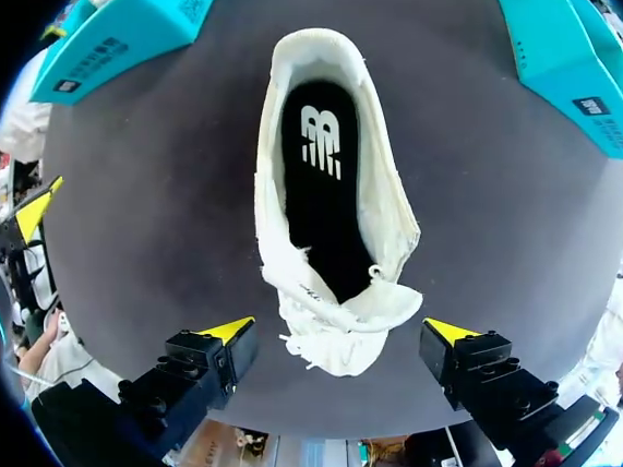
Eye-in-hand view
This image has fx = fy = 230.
(1) I need to know which is nearer the camera, the spot at (409, 91) or the spot at (165, 186).
Solution: The spot at (409, 91), I think.
(2) camera to the spot at (337, 430) distance pls
In m, please.
Solution: Around 0.308 m.
(3) How much distance lies between the spot at (409, 91) and the spot at (165, 186), point to point? In m, please.
Solution: Close to 0.282 m.
(4) The spot at (320, 49) or the spot at (416, 78), which one's closer?
Solution: The spot at (320, 49), I think.
(5) Depth reading at the spot at (234, 148)? In m, please.
Solution: Looks like 0.211 m.
